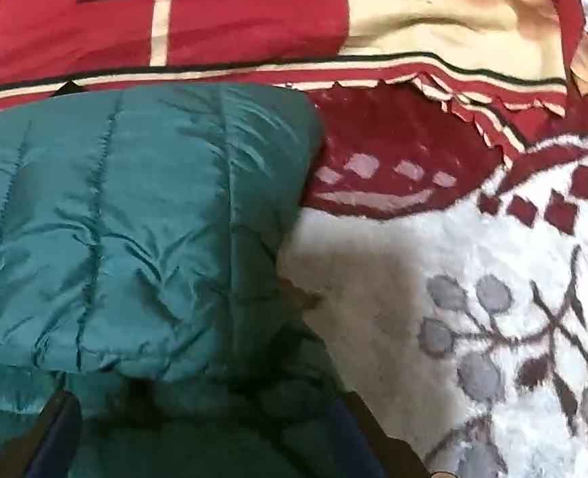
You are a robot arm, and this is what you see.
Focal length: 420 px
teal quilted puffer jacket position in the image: column 34, row 231
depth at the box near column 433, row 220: Not in the image.
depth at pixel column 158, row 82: 0.293 metres.
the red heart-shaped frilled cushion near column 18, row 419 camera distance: No red heart-shaped frilled cushion in this image.
